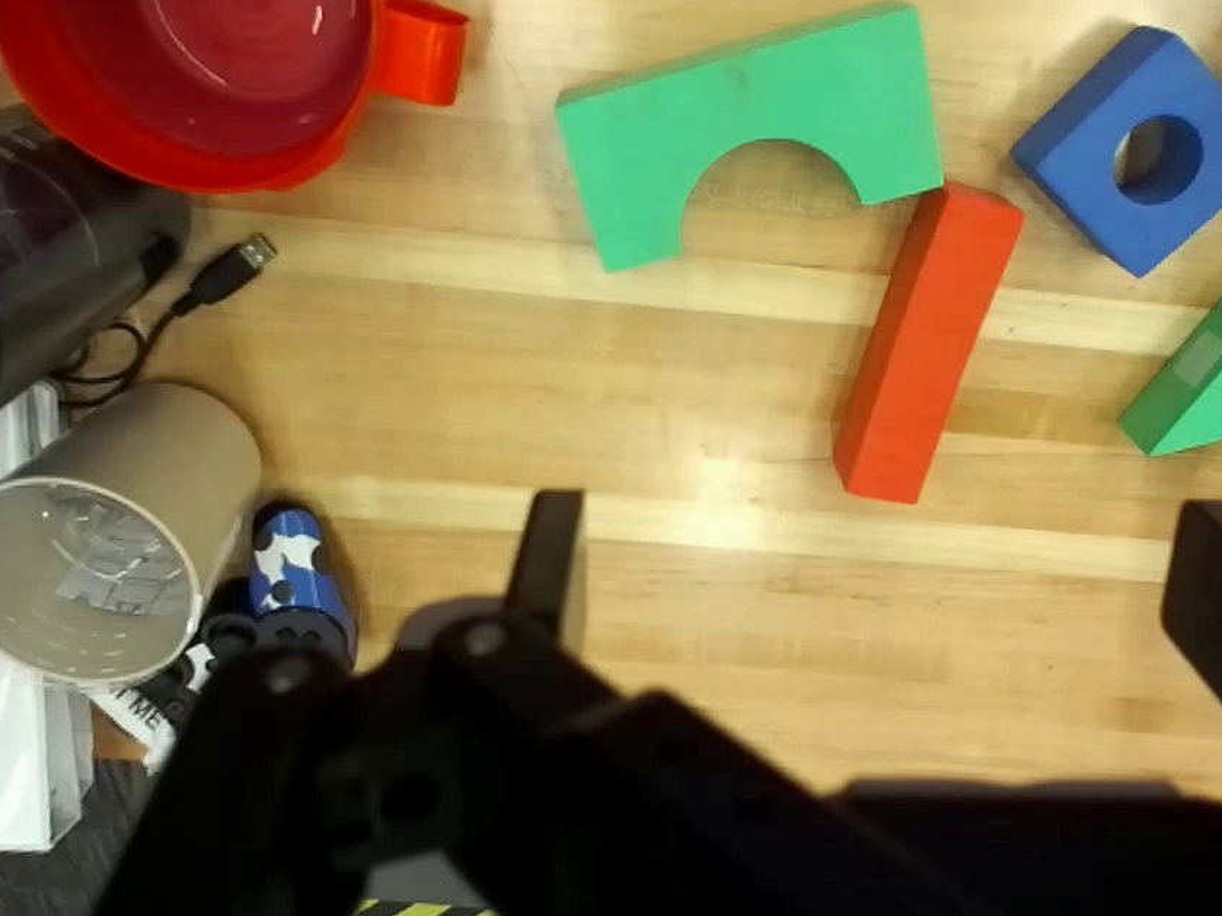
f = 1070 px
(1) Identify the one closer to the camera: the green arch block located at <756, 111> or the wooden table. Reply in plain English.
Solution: That would be the green arch block.
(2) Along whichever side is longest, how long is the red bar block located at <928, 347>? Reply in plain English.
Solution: 0.151 metres, roughly.
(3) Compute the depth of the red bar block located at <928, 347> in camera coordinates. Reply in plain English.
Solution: Depth: 0.482 metres.
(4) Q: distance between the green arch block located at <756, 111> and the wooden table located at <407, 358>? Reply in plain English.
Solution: Somewhere around 0.203 metres.
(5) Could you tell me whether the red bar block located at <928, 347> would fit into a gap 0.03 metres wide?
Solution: no
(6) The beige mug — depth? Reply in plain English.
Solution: I'd estimate 0.481 metres.
